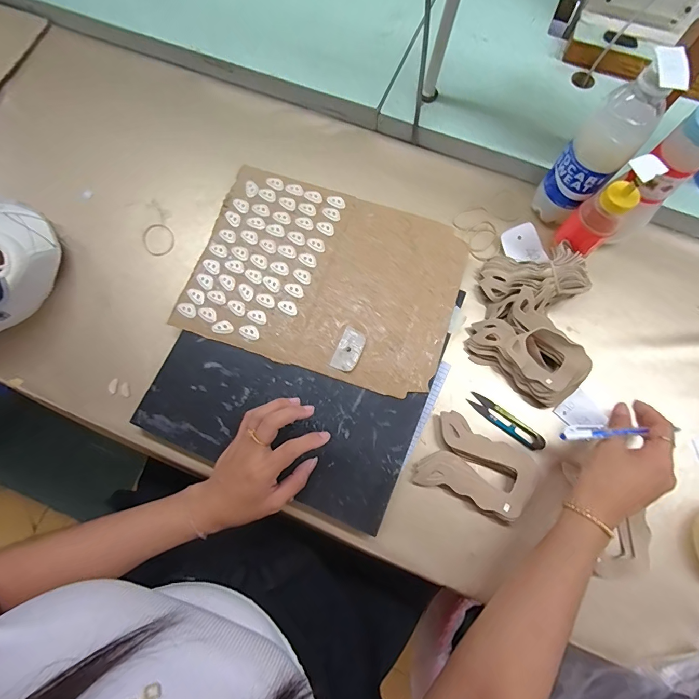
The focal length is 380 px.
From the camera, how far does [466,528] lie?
41.8 centimetres

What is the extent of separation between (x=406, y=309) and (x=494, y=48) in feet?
1.45

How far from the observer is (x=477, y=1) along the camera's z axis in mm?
572

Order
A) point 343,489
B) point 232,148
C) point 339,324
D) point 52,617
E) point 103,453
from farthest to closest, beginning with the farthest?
1. point 103,453
2. point 232,148
3. point 339,324
4. point 343,489
5. point 52,617

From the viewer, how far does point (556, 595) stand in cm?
33.2

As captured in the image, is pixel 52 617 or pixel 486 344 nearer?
pixel 52 617

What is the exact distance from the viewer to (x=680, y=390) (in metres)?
0.45

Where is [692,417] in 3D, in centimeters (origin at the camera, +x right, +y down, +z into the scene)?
(39.9, 7.9, 43.8)

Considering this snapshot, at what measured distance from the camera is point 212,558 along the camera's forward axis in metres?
0.42

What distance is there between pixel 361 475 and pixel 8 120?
72.8 cm

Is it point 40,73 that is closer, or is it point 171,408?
point 171,408

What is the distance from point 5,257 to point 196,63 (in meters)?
0.39

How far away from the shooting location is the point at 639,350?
46.6cm

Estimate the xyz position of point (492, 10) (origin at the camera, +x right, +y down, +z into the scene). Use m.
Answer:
(0.219, -0.520, 0.576)

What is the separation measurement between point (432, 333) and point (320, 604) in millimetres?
340

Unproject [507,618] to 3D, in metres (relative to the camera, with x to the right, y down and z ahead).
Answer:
(0.140, 0.239, 0.335)

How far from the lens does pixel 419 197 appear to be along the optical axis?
1.722ft

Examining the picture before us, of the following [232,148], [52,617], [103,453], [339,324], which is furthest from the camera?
[103,453]

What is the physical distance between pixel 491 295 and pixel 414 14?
0.44m

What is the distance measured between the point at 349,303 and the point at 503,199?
0.28 meters

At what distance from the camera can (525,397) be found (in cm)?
45.8

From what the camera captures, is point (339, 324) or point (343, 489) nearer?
point (343, 489)

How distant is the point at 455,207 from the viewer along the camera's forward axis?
524mm
